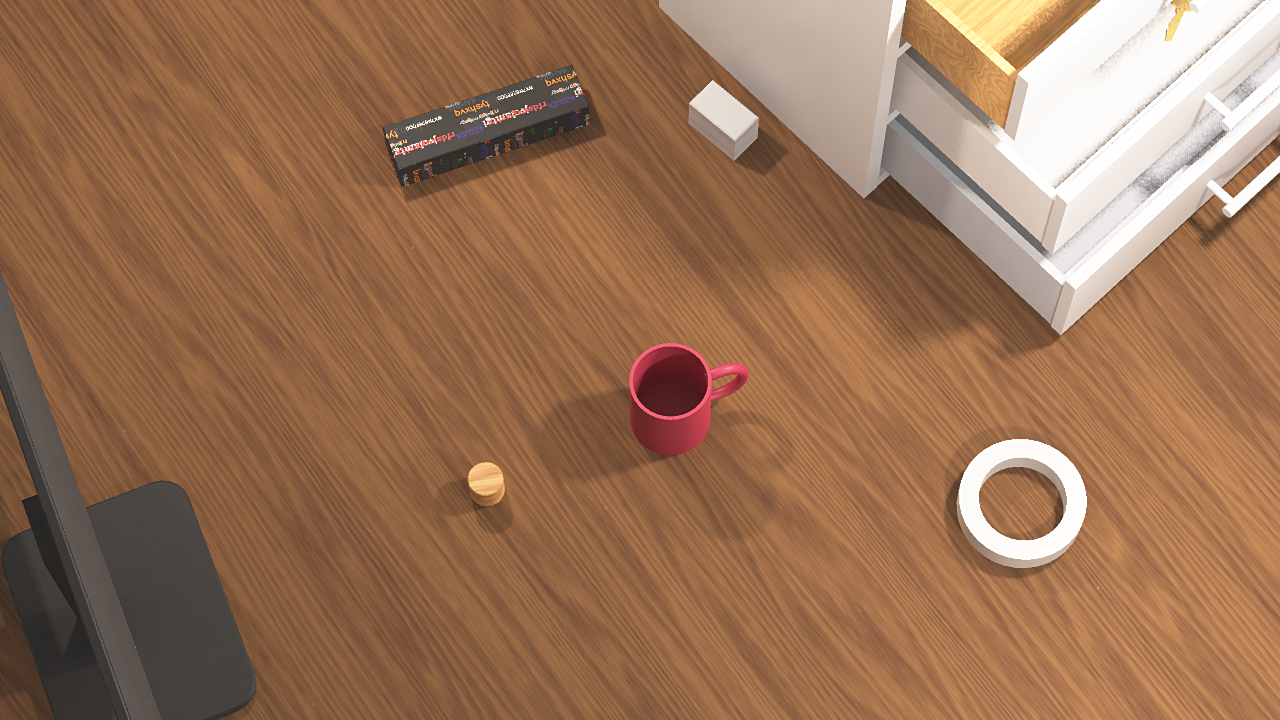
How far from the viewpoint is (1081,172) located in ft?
8.175

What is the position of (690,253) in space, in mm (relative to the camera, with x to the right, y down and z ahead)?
(45, -96, 2738)

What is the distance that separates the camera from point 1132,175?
2586mm

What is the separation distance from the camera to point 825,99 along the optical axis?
104.92 inches

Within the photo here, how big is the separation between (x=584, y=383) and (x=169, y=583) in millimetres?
401

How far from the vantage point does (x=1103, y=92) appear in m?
2.633

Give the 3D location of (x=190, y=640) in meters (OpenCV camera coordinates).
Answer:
(-0.383, 0.239, 2.597)

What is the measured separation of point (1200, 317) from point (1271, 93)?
8.21 inches

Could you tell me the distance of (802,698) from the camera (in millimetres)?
2585

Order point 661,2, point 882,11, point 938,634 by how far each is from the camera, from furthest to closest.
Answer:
point 661,2 > point 938,634 > point 882,11

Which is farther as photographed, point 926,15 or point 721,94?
point 721,94

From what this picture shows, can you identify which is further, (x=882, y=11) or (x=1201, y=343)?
(x=1201, y=343)

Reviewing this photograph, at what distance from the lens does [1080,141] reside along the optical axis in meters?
2.616

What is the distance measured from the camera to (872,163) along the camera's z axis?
2.696m

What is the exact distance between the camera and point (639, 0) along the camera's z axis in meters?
2.833

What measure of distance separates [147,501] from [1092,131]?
87.6 centimetres

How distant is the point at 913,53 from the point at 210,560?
29.51 inches
